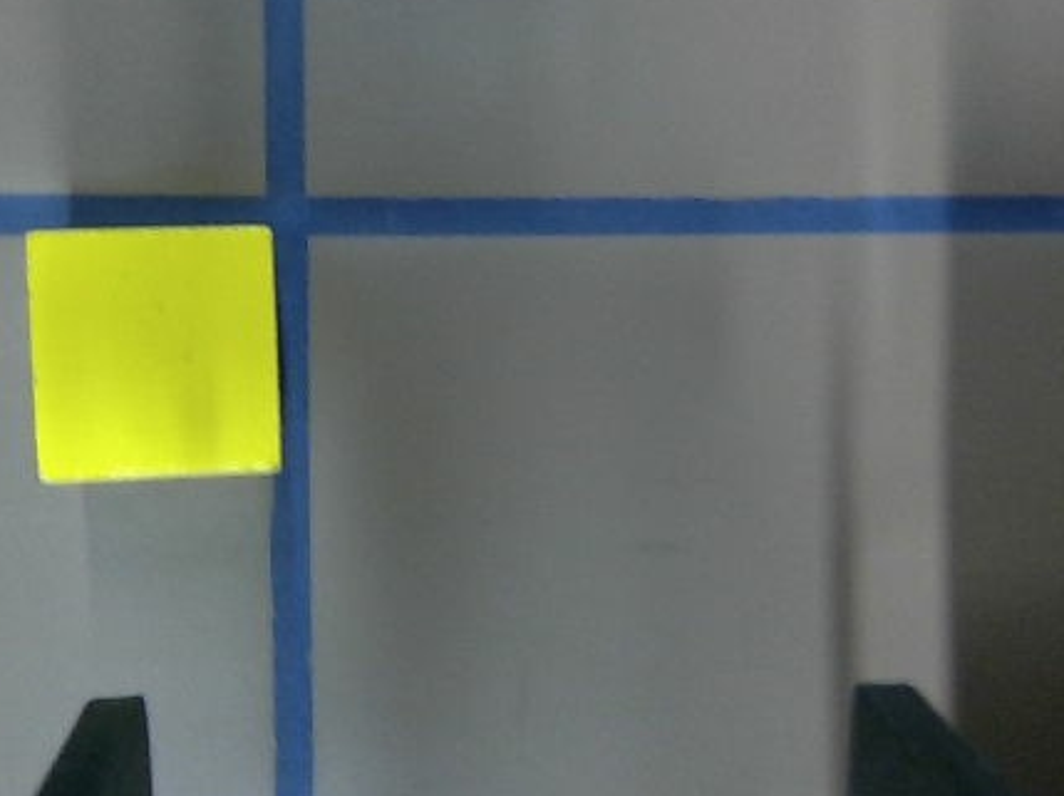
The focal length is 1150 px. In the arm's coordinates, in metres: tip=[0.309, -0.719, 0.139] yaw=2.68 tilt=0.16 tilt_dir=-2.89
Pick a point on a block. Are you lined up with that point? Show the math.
Block: pixel (152, 323)
Where the gripper would land: (392, 527)
Gap right in the image ≈ -0.054 m
Gap up in the image ≈ 0.055 m
Image right, in the arm's axes = (cos(yaw), sin(yaw)) = (cos(2.68), sin(2.68)) = (-0.895, 0.445)
Image up, in the arm's axes = (-sin(yaw), cos(yaw)) = (-0.445, -0.895)
Move = gap right × image right + gap up × image up = -0.054 × (-0.895, 0.445) + 0.055 × (-0.445, -0.895) = (0.024, -0.073) m
New position = tip + move = (0.309, -0.719) + (0.024, -0.073) = (0.333, -0.792) m
Distance to move = √(0.024² + (-0.073)²) = 0.077 m
Lined up (within 0.02 m)? 0.077 ≥ 0.02, so no
